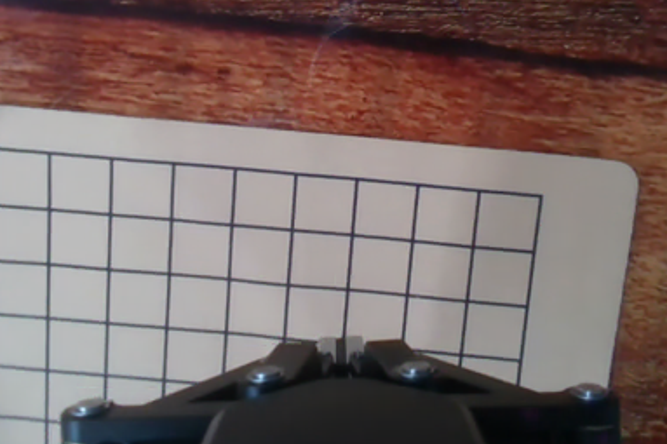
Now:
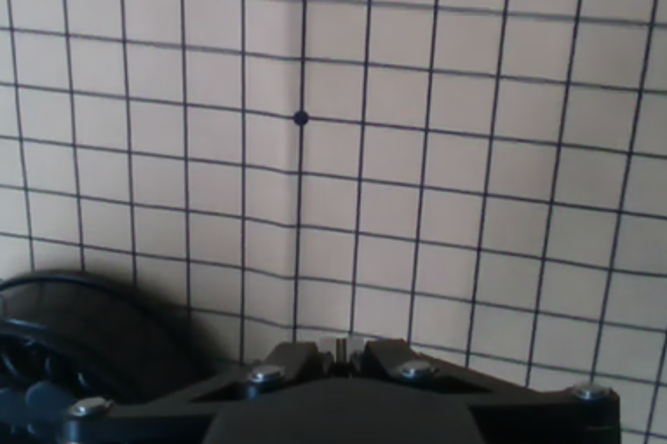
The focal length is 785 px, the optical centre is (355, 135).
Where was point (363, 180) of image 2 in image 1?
[50, 371]
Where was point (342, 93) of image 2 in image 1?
[27, 290]
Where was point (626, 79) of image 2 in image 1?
[276, 275]
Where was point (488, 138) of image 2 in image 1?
[164, 328]
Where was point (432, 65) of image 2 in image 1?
[110, 264]
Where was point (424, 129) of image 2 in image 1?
[105, 322]
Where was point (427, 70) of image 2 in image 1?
[105, 269]
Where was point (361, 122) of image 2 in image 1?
[46, 317]
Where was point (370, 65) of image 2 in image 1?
[52, 265]
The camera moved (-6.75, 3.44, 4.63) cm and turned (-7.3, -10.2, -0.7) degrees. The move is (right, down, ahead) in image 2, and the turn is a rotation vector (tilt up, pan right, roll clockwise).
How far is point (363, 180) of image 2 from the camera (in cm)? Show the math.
In image 1: (50, 371)
Lens distortion: small
Without the rotation = (50, 371) rotated by (7.3, 10.2, 0.7) degrees = (206, 254)
Parallax in x = 206 - 363 = -157 px
Pixels from centre = 206 - 355 = -149 px
Depth = (focal length * move right - pixels from centre * move ahead) / parallax = (785 * (-6.75) - (-149) * 4.63) / (-157) = (-5298.75 - (-689.87)) / (-157) = -4608.88 / (-157) = 29.4 cm
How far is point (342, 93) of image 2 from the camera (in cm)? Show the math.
In image 1: (27, 290)
Lens distortion: small
Without the rotation = (27, 290) rotated by (7.3, 10.2, 0.7) degrees = (184, 179)
Parallax in x = 184 - 342 = -158 px
Pixels from centre = 184 - 355 = -171 px
Depth = (focal length * move right - pixels from centre * move ahead) / parallax = (785 * (-6.75) - (-171) * 4.63) / (-158) = (-5298.75 - (-791.73)) / (-158) = -4507.02 / (-158) = 28.5 cm
